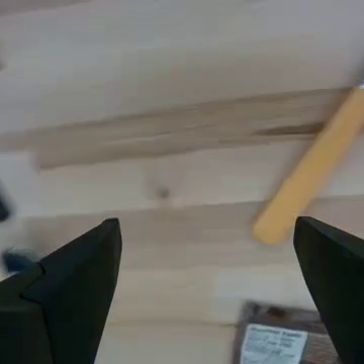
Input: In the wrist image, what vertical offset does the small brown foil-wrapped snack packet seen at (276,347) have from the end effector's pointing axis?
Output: In the tool frame, the up-or-down offset from the tool line to the small brown foil-wrapped snack packet seen at (276,347) is 131 millimetres down.
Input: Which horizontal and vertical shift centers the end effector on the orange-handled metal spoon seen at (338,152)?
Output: Pointing the fingers straight at the orange-handled metal spoon seen at (338,152) calls for a shift of 67 millimetres to the right and 11 millimetres up.
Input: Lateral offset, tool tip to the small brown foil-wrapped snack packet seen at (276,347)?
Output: Relative to the jaws, the side-to-side position of the small brown foil-wrapped snack packet seen at (276,347) is 53 millimetres to the right.
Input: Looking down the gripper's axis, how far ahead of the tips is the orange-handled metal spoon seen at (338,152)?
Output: Ignoring sideways offset, the orange-handled metal spoon seen at (338,152) is ahead of the fingertips along the approach axis by 64 millimetres.
